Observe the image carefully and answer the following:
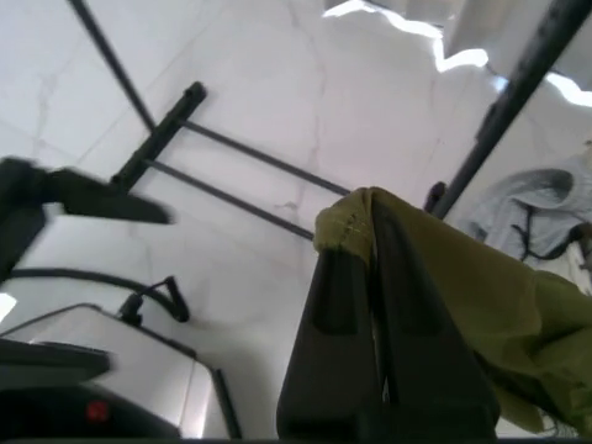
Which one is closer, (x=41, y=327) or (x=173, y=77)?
(x=41, y=327)

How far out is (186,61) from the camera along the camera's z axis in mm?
1218

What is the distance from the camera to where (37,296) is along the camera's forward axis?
92.9cm

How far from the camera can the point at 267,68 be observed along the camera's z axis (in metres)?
1.194

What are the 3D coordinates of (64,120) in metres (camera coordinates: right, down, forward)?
(-0.633, -0.280, 1.154)

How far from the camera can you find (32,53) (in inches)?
49.65

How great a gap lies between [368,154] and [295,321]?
1.556 feet

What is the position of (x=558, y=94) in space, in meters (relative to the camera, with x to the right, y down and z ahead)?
(0.768, -0.375, 1.114)

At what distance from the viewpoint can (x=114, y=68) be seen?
0.870m

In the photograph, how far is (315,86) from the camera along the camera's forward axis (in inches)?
45.72

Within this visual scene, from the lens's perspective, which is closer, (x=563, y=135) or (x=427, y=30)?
(x=563, y=135)

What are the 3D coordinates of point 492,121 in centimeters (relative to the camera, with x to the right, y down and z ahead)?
(24.6, -12.6, 48.4)

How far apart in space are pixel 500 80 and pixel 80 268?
1.225 metres

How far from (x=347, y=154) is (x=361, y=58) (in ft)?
1.138

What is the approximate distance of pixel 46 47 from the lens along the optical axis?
1.267 m

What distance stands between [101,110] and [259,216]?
56.4 centimetres

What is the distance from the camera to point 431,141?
107.0 centimetres

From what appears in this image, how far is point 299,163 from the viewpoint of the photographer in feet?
3.471

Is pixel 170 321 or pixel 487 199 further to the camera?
pixel 170 321

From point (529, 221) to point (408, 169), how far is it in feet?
1.880

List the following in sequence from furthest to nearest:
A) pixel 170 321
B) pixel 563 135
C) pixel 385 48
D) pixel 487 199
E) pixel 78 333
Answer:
pixel 385 48 > pixel 563 135 > pixel 170 321 > pixel 78 333 > pixel 487 199

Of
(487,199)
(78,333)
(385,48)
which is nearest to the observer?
(487,199)

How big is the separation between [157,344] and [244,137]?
24.60 inches
